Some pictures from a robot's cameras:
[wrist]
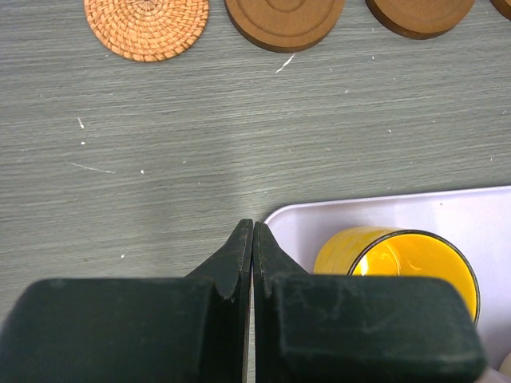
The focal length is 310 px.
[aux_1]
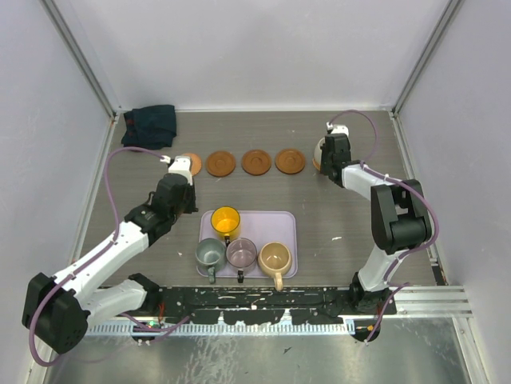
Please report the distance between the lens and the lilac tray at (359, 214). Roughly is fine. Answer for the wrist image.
About 11 in from the camera.
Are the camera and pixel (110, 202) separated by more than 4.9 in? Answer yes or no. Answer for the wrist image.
yes
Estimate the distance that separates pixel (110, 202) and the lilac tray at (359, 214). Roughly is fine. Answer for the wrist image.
About 8 in.
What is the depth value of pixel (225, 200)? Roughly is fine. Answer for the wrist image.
11 in from the camera.
